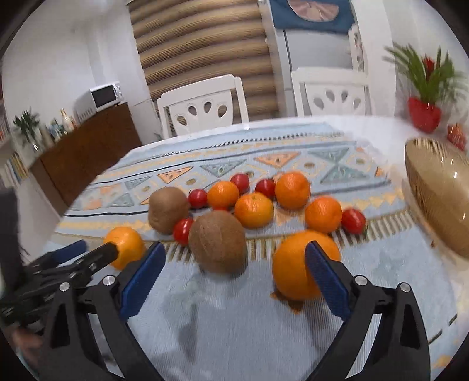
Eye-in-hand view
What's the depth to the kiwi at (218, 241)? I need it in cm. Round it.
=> The kiwi at (218, 241) sits about 15 cm away.
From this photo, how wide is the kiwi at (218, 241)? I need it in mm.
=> That'd be about 55 mm.
